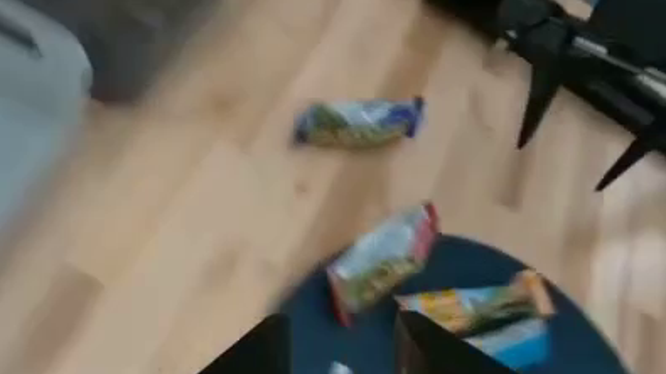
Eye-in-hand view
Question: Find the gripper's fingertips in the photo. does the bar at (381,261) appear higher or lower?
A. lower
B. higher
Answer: B

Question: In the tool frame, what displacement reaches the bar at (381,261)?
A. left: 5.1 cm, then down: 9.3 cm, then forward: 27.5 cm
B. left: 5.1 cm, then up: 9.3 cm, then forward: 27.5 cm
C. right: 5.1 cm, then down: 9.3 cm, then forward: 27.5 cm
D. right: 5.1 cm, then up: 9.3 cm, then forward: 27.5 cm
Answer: C

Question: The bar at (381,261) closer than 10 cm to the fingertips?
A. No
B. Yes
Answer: A

